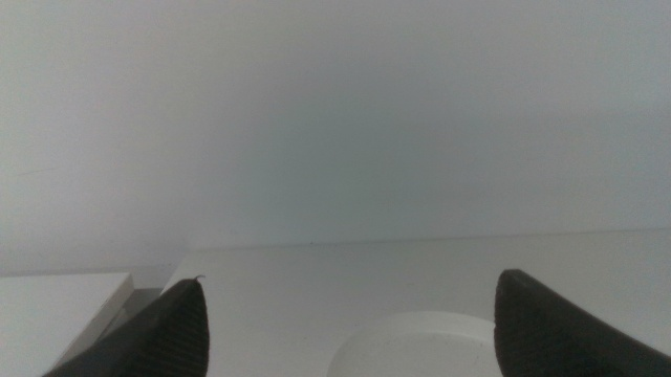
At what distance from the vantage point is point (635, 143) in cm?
63.7

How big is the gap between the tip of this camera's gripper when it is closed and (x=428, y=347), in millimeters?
356

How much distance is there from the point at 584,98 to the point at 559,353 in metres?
0.613

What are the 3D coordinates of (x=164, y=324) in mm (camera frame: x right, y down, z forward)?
(-34, 27, 95)

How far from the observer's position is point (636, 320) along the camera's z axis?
46.9 centimetres

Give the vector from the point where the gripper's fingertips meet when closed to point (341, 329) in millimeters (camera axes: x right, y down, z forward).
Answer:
(2, 113, 366)

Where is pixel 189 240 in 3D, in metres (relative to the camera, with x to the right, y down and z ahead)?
(-0.208, 0.074, 0.679)

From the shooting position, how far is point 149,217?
2.182ft

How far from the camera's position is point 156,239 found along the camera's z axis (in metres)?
0.678

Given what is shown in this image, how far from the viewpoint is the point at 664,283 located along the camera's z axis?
0.537 meters

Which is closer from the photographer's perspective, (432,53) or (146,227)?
(432,53)

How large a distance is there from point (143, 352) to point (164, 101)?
572mm

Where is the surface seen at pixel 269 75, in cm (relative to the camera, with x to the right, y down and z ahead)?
(-8.2, -14.3, 59.9)

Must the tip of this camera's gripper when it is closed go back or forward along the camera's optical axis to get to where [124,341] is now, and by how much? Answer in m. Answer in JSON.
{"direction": "back", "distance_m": 0.032}

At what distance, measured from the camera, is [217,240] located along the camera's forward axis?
679 millimetres

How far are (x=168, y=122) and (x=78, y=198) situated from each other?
172 millimetres

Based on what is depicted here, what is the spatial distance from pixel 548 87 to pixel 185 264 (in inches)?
20.94

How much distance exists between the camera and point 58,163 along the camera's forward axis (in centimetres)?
63.6

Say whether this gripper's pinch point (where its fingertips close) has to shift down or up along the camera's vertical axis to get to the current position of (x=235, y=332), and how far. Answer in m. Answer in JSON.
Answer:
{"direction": "down", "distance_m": 0.117}

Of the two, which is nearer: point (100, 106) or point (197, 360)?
point (197, 360)

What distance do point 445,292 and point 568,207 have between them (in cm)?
25.3

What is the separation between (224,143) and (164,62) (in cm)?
12.4

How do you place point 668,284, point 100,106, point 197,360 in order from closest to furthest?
point 197,360 < point 668,284 < point 100,106

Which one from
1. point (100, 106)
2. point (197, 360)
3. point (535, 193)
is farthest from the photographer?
point (535, 193)

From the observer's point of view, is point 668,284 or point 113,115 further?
point 113,115

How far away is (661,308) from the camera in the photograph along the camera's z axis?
0.488 metres

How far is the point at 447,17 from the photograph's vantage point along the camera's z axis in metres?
0.578
